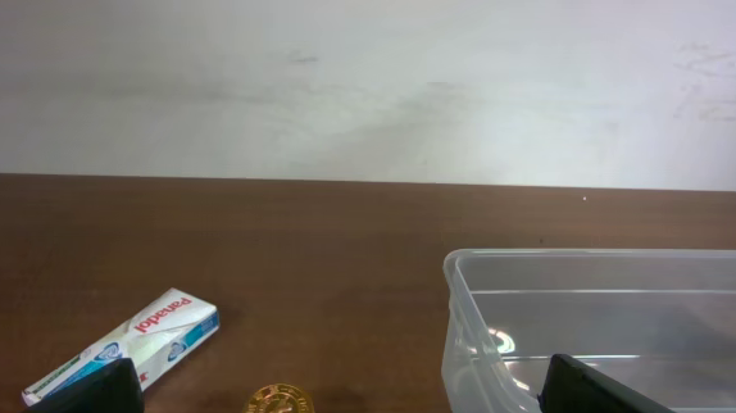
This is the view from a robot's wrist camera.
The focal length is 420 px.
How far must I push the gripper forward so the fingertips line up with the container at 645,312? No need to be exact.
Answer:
Roughly 18 centimetres ahead of the tips.
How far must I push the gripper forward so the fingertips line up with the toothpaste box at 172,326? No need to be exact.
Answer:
Roughly 18 centimetres ahead of the tips.
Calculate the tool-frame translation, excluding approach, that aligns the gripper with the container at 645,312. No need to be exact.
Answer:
It's 23 centimetres right and 12 centimetres down.
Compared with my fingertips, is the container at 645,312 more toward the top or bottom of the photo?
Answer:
The container at 645,312 is nearer the top of the photo than the fingertips.
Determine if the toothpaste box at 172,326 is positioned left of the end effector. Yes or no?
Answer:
yes
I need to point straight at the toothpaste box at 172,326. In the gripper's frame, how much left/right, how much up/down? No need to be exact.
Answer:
Move 13 centimetres left and 13 centimetres down.
